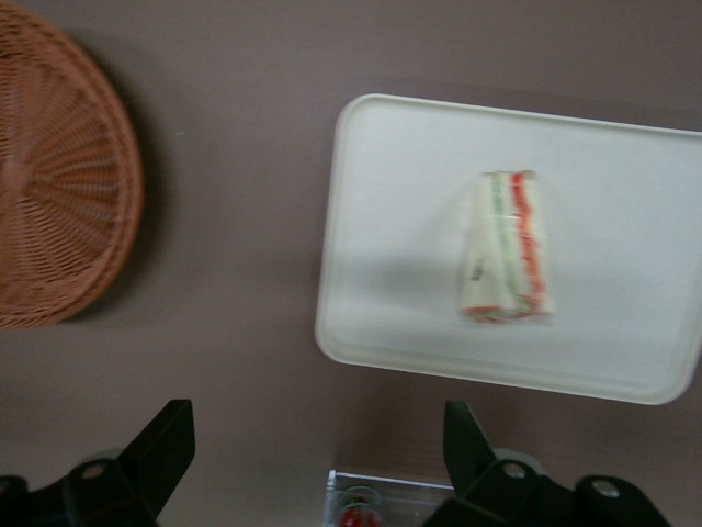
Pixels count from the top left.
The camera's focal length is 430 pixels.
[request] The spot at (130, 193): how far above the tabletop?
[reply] Approximately 5.0 cm
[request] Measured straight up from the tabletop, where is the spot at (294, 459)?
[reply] Approximately 0.0 cm
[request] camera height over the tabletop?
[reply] Approximately 42.0 cm
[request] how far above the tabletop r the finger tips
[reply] Approximately 27.2 cm
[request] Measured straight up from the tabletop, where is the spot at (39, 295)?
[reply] Approximately 3.0 cm
